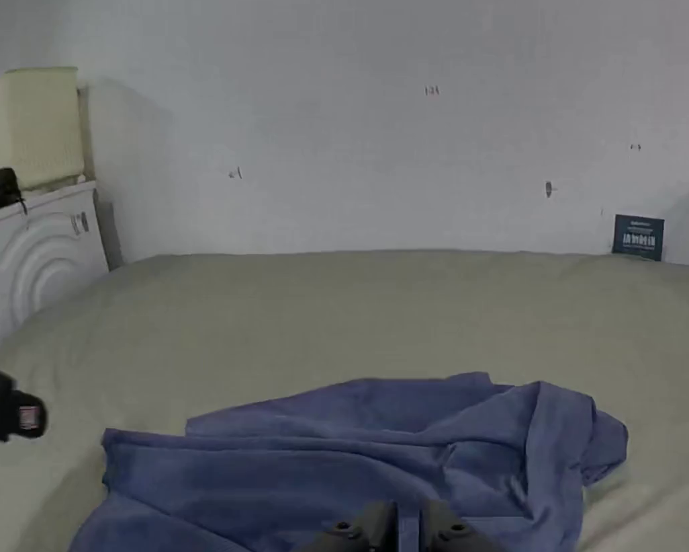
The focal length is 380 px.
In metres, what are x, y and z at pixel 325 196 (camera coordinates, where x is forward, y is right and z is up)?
(1.169, -0.062, 0.244)

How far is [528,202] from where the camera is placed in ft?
3.299

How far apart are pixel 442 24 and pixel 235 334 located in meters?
0.970

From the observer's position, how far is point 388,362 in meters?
0.488

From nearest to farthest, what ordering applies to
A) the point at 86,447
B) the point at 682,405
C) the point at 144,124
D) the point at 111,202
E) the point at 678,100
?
the point at 682,405, the point at 86,447, the point at 678,100, the point at 144,124, the point at 111,202

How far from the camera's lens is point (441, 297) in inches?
27.38

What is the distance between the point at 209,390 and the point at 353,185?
81.4 cm

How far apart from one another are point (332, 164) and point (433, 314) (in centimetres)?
67.8

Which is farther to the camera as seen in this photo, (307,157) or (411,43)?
(307,157)

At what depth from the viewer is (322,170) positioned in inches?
45.22

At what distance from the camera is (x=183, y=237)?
1358 millimetres

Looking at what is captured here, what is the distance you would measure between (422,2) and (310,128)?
19.66 inches

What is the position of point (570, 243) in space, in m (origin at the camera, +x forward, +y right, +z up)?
(0.999, 0.660, 0.116)

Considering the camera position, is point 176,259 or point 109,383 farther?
point 176,259

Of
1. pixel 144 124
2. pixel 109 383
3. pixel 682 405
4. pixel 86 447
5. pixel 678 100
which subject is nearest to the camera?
pixel 682 405

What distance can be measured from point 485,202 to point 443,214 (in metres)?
0.127

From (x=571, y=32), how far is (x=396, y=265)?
0.846 meters

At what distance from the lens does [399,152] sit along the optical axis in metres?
1.069

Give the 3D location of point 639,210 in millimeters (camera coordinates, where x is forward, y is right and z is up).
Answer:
(903, 860, 235)

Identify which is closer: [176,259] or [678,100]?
[678,100]

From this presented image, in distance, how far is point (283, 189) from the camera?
3.936ft

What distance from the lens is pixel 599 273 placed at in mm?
758

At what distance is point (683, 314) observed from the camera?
0.503 meters
